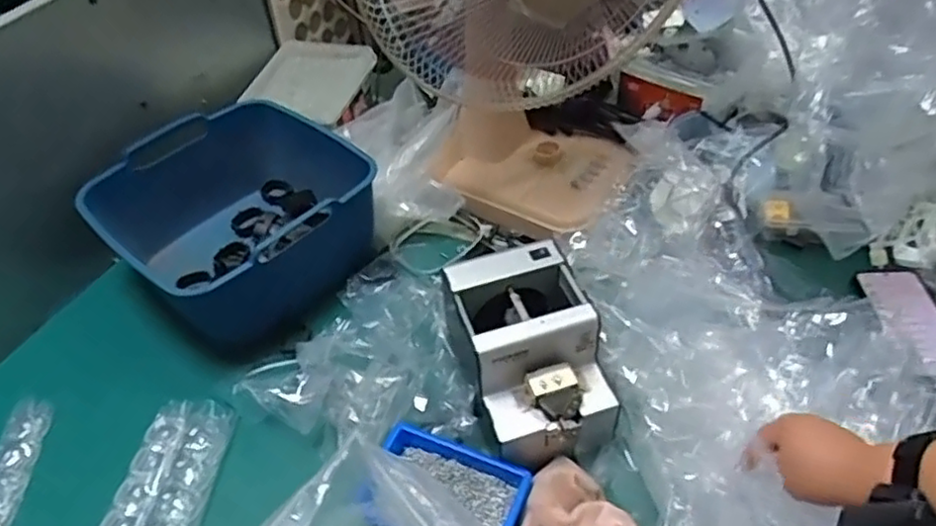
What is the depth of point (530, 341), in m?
0.613
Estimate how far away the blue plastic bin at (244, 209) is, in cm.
87.1
